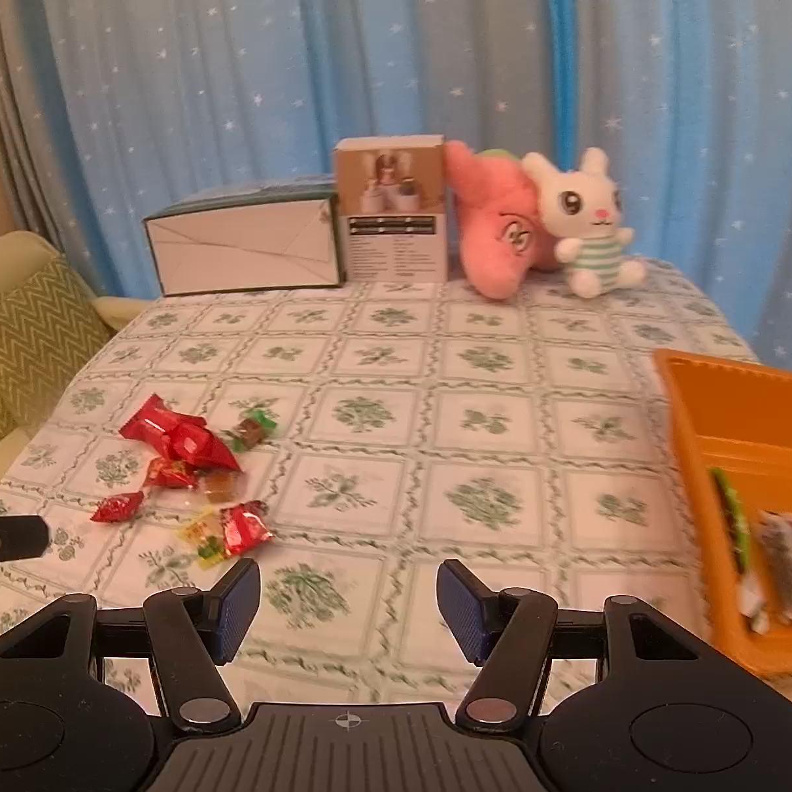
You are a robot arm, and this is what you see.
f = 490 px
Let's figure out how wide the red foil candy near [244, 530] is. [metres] Roughly 0.03 m.
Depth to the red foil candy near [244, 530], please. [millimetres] The depth is 315 mm.
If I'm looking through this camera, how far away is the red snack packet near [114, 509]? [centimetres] Roughly 34 cm from the viewpoint.
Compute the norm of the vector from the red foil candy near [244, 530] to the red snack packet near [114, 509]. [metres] Straight line: 0.11 m.
